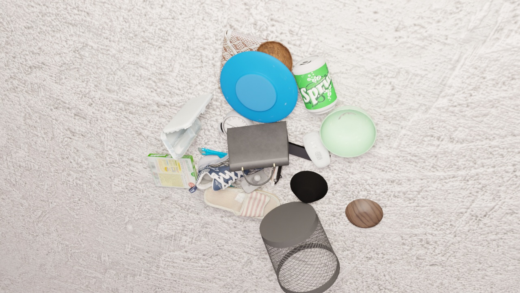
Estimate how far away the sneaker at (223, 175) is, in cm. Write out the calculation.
Opposite edges: (197, 174), (261, 168)
Physical size across the line of sight ≈ 20.3 cm
Size in the image = √((261 - 197)² + (174 - 168)²) = 64 px
Focal length ≈ 370 px
Depth = focal length · physical size / size in the image = 370 · 20.3 / 64 = 117.4 cm
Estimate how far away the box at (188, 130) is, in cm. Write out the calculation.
Opposite edges: (211, 93), (170, 154)
Physical size across the line of sight ≈ 21.3 cm
Size in the image = √((211 - 170)² + (154 - 93)²) = 73 px
Depth = focal length · physical size / size in the image = 370 · 21.3 / 73 = 108.0 cm
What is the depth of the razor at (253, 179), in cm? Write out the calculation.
Opposite edges: (241, 186), (269, 171)
Physical size across the line of sight ≈ 10.1 cm
Size in the image = √((269 - 241)² + (186 - 171)²) = 32 px
Depth = focal length · physical size / size in the image = 370 · 10.1 / 32 = 116.8 cm
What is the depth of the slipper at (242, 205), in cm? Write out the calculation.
Opposite edges: (203, 193), (280, 204)
Physical size across the line of sight ≈ 26.1 cm
Size in the image = √((280 - 203)² + (204 - 193)²) = 78 px
Depth = focal length · physical size / size in the image = 370 · 26.1 / 78 = 123.8 cm
